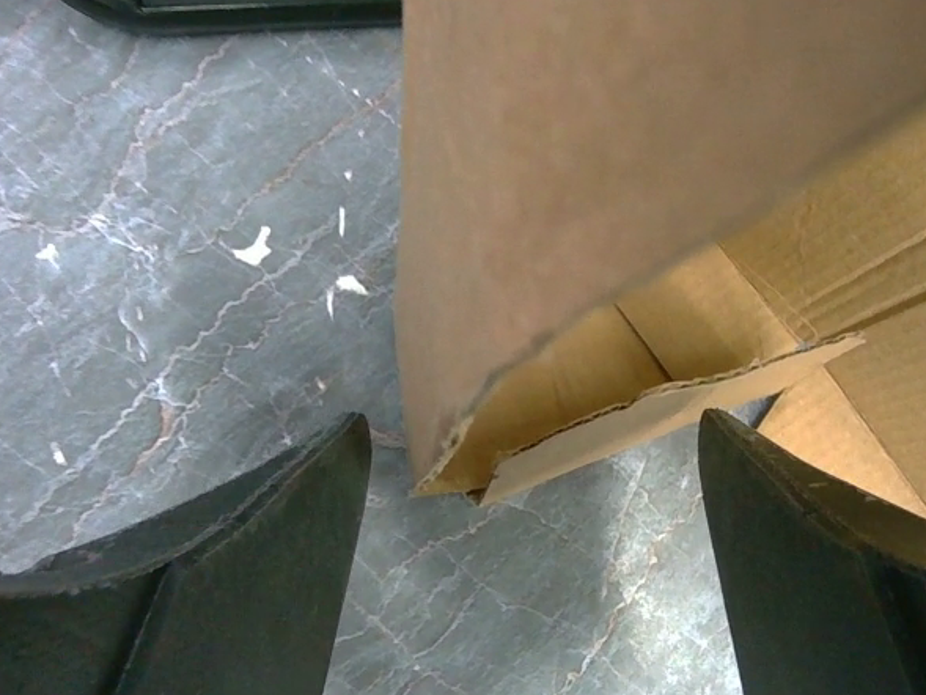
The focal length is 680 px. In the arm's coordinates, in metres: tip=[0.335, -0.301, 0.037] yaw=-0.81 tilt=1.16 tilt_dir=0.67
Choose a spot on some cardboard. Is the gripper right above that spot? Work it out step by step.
Cardboard: at (898, 239)
Where the gripper would land: (513, 442)
Error right in the image: about 0.074 m
Error up in the image: about 0.037 m
Image right, in the arm's axes = (cos(yaw), sin(yaw)) = (cos(-0.81), sin(-0.81)) = (0.689, -0.724)
Image up, in the arm's axes = (-sin(yaw), cos(yaw)) = (0.724, 0.689)
Move = error right * image right + error up * image up = 0.074 * (0.689, -0.724) + 0.037 * (0.724, 0.689) = (0.078, -0.028) m
New position = tip + move = (0.335, -0.301) + (0.078, -0.028) = (0.413, -0.329) m
Distance to move = sqrt(0.078^2 + (-0.028)^2) = 0.083 m
Lined up (within 0.02 m)? 0.083 >= 0.02, so no
